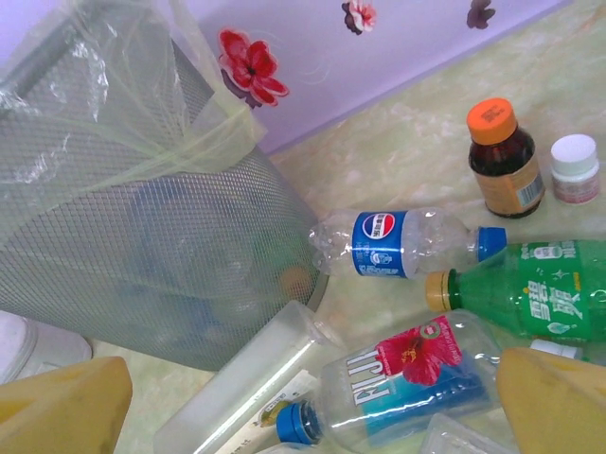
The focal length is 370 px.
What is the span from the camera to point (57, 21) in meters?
0.167

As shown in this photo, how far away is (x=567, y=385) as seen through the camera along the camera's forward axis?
2.70 inches

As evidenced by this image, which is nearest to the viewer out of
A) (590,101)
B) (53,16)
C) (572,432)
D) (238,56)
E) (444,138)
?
(572,432)

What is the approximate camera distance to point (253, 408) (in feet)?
0.908

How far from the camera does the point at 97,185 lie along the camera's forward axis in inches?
7.50

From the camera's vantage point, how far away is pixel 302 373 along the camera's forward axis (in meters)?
0.280

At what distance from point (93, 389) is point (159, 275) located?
170mm

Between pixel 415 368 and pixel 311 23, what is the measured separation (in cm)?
41.5

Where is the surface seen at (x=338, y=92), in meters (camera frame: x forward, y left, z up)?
(0.524, -0.047, 0.193)

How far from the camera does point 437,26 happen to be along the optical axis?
454mm

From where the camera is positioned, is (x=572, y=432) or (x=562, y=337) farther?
(x=562, y=337)

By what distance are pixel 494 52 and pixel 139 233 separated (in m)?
0.428

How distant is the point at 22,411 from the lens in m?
0.067

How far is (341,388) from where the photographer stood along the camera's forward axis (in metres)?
0.245

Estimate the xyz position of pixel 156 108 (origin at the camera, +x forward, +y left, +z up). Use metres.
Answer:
(0.205, 0.084, 0.067)

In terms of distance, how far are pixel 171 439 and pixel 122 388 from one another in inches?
9.92

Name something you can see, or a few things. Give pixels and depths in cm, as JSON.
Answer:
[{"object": "bin", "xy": [142, 235], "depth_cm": 22.3}, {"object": "green bottle", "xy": [521, 293], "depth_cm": 21.3}, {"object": "Pepsi bottle", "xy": [397, 244], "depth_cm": 28.4}]

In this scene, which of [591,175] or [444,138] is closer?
[591,175]
